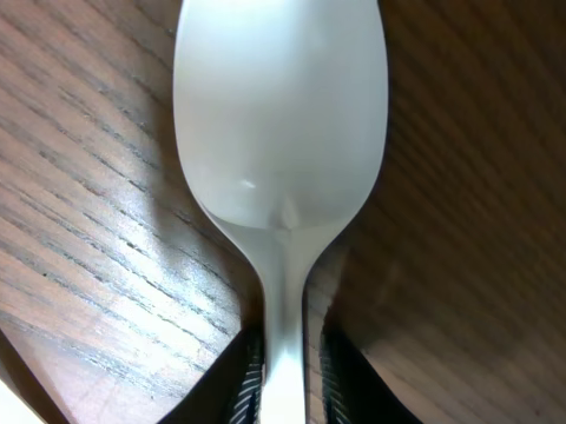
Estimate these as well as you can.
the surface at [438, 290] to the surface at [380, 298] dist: 1.3 cm.
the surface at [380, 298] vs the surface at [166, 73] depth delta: 2.1 cm.
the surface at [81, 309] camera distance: 9.1 cm.
